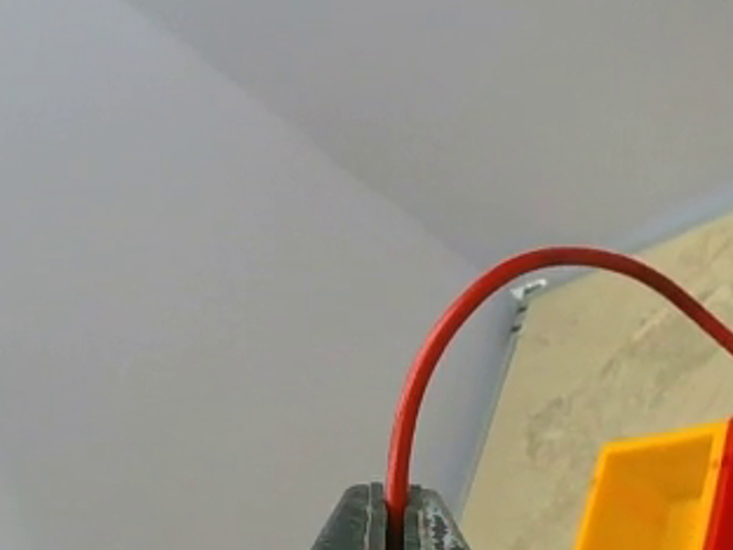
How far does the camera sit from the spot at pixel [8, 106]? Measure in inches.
35.8

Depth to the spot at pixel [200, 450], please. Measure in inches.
35.3

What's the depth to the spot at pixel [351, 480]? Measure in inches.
38.2

